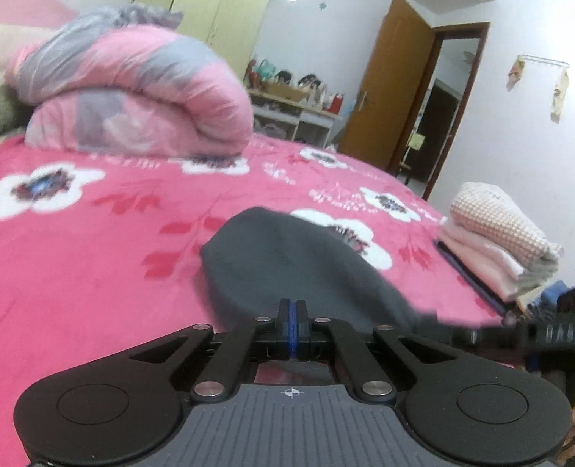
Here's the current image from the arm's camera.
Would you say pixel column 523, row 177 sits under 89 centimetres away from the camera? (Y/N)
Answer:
N
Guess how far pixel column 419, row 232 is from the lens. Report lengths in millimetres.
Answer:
about 744 millimetres
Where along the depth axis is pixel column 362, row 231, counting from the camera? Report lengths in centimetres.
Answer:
about 61.4 centimetres
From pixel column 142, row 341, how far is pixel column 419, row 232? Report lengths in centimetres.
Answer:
about 73.0 centimetres
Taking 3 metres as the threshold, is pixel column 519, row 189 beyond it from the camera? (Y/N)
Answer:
N
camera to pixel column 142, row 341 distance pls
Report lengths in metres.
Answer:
about 0.228 metres
